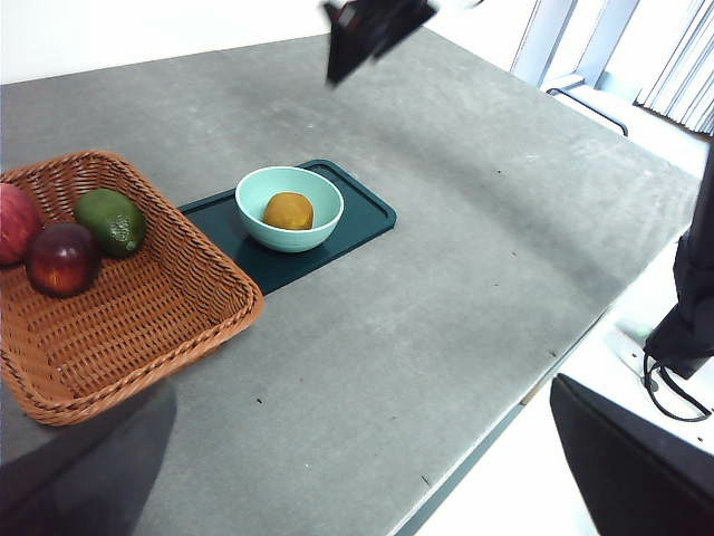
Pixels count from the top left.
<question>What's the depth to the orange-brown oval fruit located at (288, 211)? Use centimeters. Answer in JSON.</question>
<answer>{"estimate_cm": 56.3}</answer>
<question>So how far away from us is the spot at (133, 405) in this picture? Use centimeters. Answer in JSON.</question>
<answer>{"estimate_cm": 10.6}</answer>
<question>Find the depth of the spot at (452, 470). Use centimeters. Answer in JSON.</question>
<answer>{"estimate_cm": 44.1}</answer>
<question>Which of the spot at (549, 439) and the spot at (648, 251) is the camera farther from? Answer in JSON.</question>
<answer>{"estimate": "spot at (648, 251)"}</answer>
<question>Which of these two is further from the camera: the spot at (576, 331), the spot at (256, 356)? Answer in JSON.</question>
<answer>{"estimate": "spot at (576, 331)"}</answer>
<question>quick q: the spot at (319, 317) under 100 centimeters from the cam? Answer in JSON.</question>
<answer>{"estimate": true}</answer>
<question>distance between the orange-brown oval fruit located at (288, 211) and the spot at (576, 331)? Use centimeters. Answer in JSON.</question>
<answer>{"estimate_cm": 35.8}</answer>
